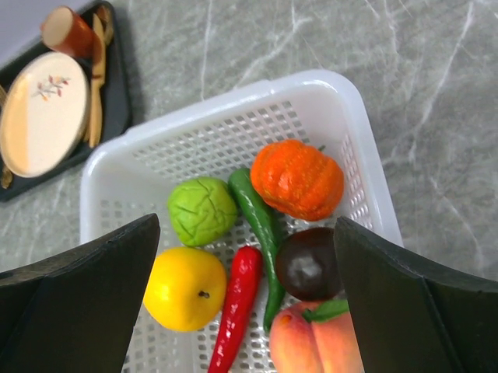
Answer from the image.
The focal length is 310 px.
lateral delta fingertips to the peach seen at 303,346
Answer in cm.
right: 4.1cm

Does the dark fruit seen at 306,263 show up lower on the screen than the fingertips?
yes

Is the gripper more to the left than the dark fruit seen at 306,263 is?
yes

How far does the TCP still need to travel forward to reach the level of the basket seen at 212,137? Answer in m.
0.130m

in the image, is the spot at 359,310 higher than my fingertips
no

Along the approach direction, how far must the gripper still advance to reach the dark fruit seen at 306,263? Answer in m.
0.025m

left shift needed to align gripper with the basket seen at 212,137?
yes

